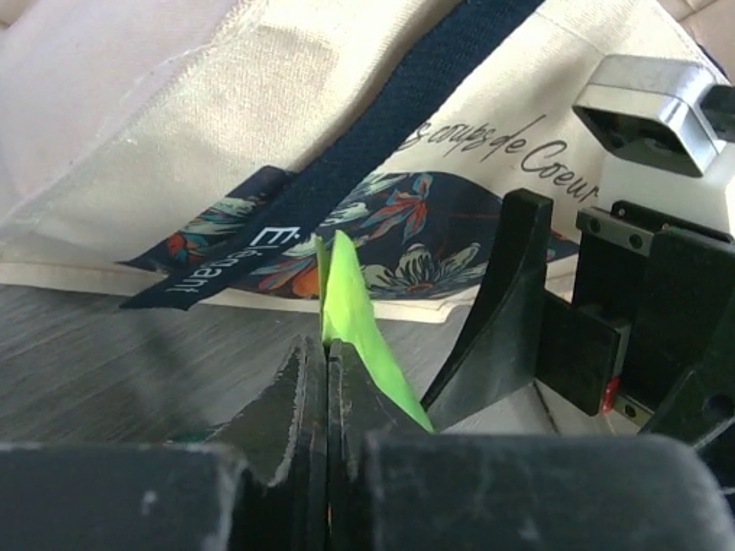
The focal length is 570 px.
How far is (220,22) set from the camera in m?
0.111

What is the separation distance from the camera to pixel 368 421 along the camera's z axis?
88mm

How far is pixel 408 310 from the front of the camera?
442 mm

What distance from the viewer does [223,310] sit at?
13.45 inches

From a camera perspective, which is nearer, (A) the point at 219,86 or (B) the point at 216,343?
(A) the point at 219,86

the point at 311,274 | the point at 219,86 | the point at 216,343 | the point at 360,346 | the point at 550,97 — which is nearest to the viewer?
the point at 219,86

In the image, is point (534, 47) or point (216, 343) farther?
point (216, 343)

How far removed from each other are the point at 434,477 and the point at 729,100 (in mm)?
205

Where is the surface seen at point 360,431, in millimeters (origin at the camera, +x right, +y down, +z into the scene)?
(-1, 23, 84)

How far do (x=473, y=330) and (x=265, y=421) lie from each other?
187mm

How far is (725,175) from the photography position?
207 millimetres

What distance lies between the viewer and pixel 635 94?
0.659 ft

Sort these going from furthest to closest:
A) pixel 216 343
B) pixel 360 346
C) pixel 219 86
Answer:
pixel 216 343, pixel 360 346, pixel 219 86

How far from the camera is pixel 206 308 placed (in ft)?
1.096

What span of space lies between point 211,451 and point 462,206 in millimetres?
253

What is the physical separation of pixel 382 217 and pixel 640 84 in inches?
4.59

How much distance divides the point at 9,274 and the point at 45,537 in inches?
10.84

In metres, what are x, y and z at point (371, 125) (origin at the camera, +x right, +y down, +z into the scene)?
(0.001, -0.045, 0.172)

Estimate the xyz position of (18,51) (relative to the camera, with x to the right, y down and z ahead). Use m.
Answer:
(-0.142, -0.091, 0.222)

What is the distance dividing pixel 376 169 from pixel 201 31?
0.104m

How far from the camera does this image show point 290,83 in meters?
0.147

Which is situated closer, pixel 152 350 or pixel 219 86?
pixel 219 86

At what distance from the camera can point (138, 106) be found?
0.136 m
